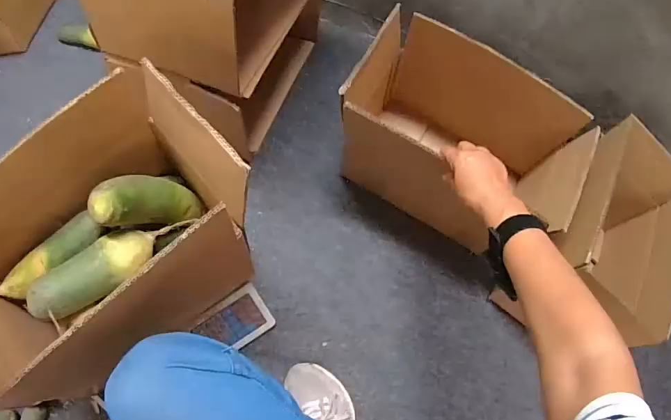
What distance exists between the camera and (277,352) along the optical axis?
26.96 inches

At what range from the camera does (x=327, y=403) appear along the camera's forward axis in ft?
2.020

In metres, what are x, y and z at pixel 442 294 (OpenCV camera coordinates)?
(0.197, 0.151, 0.755)

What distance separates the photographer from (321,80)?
865mm

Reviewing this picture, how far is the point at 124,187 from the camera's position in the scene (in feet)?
1.477

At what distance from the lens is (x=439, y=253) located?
787 millimetres

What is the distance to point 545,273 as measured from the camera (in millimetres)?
344

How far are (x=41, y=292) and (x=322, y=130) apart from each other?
584 mm

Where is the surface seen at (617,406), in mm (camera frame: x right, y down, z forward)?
(191, 121, 216)

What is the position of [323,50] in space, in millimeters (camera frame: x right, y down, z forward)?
(-22, -346, 885)

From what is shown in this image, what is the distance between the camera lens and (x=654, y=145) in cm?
60.4

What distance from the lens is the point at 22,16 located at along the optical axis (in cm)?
84.2

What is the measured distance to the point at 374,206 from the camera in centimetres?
80.4
